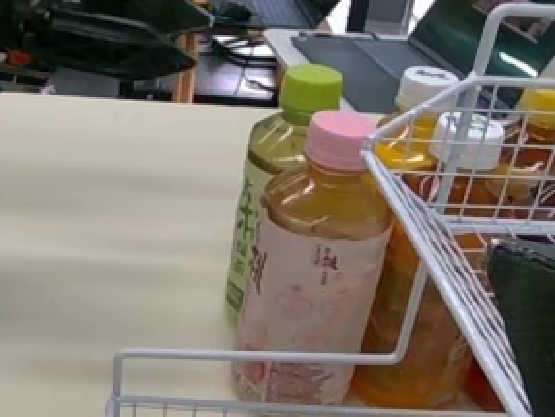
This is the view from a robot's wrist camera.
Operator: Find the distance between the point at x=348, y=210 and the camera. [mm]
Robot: approximately 347 millimetres
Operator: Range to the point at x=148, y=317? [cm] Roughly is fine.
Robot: approximately 45 centimetres
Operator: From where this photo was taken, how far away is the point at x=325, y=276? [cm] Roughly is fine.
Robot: approximately 35 centimetres
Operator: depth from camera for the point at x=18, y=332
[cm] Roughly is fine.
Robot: approximately 41 centimetres
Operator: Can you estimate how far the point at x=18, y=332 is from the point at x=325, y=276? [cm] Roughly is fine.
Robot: approximately 18 centimetres
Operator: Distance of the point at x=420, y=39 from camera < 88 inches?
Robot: yes
